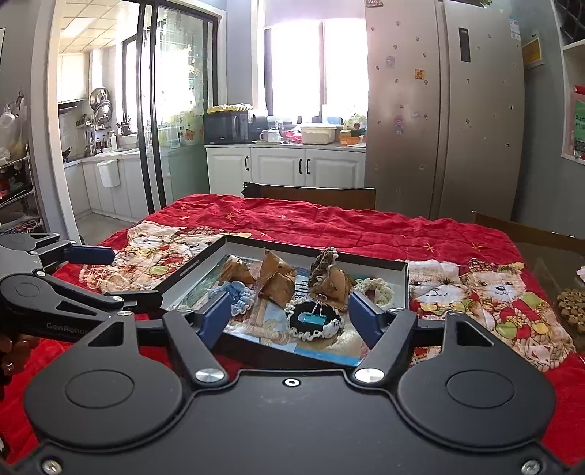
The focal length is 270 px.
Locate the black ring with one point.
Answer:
(314, 329)

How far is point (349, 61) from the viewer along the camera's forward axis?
193.0 centimetres

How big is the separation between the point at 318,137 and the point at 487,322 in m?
1.867

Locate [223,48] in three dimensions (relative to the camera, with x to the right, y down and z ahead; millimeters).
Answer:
(-647, -1750, 2148)

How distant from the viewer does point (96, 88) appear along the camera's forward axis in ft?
9.080

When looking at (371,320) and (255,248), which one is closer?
(371,320)

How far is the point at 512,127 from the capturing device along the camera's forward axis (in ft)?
3.331

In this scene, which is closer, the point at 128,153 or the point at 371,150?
the point at 371,150

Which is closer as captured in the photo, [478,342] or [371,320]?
[478,342]

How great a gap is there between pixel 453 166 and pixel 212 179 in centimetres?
190.4

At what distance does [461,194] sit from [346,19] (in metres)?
1.735

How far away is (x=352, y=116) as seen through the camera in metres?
1.916

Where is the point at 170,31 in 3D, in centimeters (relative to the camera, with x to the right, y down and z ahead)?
(-101.0, -167.2, 167.1)

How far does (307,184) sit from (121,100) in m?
3.176

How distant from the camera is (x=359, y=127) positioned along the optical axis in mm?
1871

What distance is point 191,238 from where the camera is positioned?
0.570 m

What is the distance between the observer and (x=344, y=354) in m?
0.279

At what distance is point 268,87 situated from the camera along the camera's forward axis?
7.513ft

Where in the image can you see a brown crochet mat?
(572, 303)
